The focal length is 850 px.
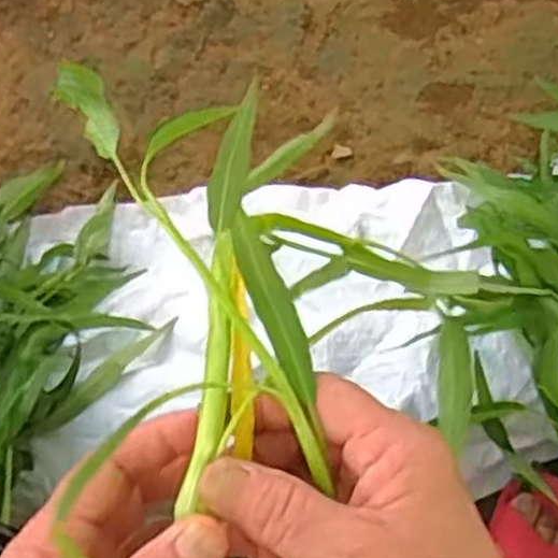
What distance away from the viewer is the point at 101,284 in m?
0.860

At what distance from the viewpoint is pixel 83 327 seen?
793mm

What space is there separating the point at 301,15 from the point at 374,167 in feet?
0.810

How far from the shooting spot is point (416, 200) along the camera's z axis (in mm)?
850

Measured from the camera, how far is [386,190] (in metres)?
0.887

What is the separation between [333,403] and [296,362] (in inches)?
0.77

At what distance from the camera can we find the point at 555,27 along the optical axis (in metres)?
1.041

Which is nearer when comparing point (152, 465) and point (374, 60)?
point (152, 465)

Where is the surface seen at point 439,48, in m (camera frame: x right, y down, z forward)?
(0.197, -0.282, 1.034)

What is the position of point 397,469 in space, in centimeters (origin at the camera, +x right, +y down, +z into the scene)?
(3.8, 6.1, 27.4)

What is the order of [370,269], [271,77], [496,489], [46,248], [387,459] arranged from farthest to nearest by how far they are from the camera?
1. [271,77]
2. [46,248]
3. [496,489]
4. [370,269]
5. [387,459]

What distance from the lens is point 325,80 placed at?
102.5 centimetres

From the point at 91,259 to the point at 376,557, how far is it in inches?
25.79

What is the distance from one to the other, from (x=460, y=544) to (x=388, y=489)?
28mm

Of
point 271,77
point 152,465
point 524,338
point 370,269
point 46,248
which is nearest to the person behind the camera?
point 152,465

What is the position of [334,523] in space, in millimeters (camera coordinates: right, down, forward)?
(18, 76, 266)

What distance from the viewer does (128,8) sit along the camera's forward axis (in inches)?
42.89

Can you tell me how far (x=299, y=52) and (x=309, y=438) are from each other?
2.701ft

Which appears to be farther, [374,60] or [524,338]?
[374,60]

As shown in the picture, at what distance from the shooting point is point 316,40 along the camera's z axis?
105.1 centimetres

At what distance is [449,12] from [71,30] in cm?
47.4

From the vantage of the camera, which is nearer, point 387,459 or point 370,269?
point 387,459

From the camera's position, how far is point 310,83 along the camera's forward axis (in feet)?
3.364
